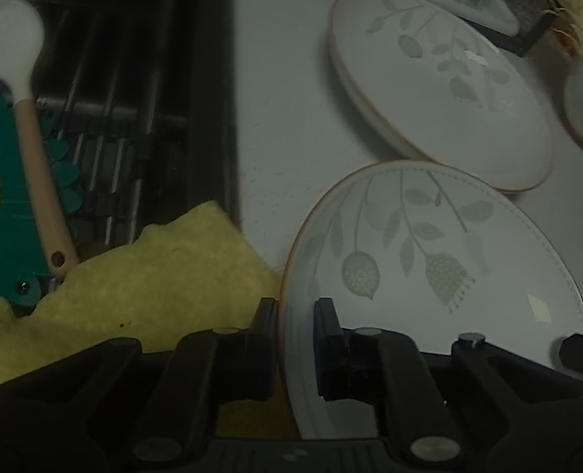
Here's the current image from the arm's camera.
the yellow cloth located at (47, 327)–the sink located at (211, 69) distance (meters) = 0.170
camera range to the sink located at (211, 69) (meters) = 0.263
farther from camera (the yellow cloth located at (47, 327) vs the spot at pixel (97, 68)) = spot at pixel (97, 68)
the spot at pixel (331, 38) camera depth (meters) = 0.266
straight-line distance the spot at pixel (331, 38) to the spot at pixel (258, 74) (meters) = 0.049
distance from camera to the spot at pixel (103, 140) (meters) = 0.304
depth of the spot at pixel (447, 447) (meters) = 0.062
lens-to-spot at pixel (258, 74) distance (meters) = 0.272
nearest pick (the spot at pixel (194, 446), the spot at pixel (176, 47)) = spot at pixel (194, 446)
